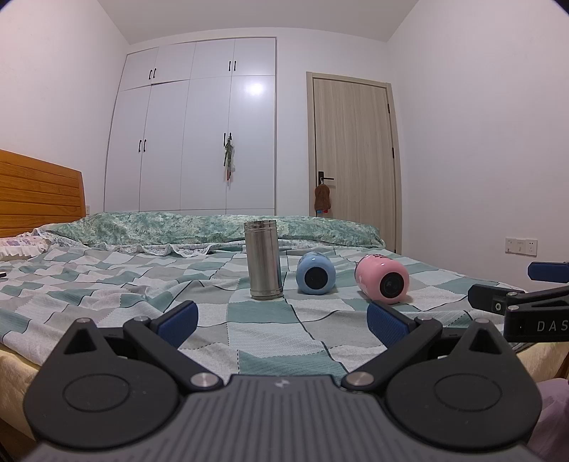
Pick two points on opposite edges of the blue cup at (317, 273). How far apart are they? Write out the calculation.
Real size ~ 7.6 cm
Edge pixels: (296, 273), (335, 273)
Size in pixels = 335 - 296 = 39 px
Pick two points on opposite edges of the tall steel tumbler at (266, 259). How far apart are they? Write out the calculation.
Real size ~ 6.0 cm
Edge pixels: (247, 261), (279, 258)
Size in pixels = sqrt((279 - 247)**2 + (261 - 258)**2) = 32 px
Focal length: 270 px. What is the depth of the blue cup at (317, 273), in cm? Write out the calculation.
Distance from the camera = focal length * real size / size in pixels = 270 * 7.6 / 39 = 52.6 cm
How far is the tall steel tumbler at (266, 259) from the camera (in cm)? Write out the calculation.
Distance from the camera = focal length * real size / size in pixels = 270 * 6.0 / 32 = 50.6 cm
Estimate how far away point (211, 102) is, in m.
2.139
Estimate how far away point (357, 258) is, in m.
0.808
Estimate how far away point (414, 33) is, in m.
1.682
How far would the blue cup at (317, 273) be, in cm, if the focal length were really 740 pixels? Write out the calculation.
Distance from the camera = focal length * real size / size in pixels = 740 * 7.6 / 39 = 144.2 cm
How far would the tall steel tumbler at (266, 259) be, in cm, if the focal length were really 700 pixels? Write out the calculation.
Distance from the camera = focal length * real size / size in pixels = 700 * 6.0 / 32 = 131.2 cm
